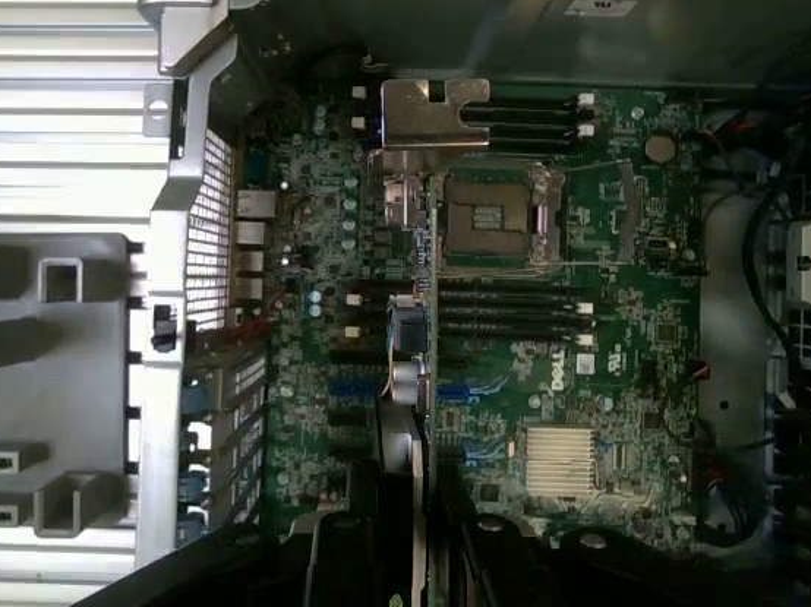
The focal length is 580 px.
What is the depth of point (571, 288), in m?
0.38
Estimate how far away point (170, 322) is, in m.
0.24
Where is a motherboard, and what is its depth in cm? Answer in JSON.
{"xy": [564, 242], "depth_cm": 38.2}
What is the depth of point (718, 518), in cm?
37.2
